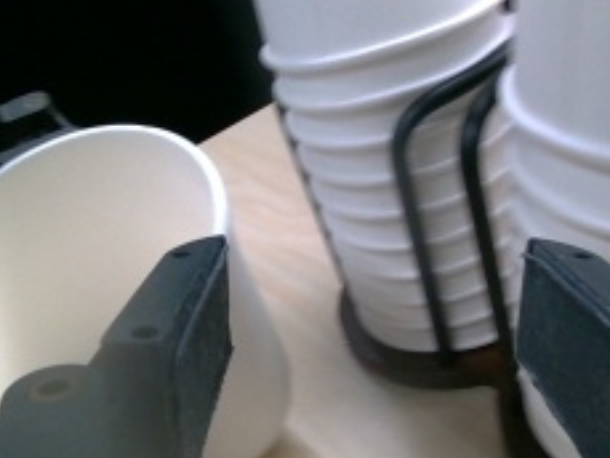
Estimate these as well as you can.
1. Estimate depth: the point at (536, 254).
~9.5 centimeters
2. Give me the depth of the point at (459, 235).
~20.5 centimeters
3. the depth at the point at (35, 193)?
~18.2 centimeters
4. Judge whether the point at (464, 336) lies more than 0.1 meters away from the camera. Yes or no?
yes
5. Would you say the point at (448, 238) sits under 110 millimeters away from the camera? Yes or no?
no
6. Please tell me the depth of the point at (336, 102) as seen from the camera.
~18.4 centimeters
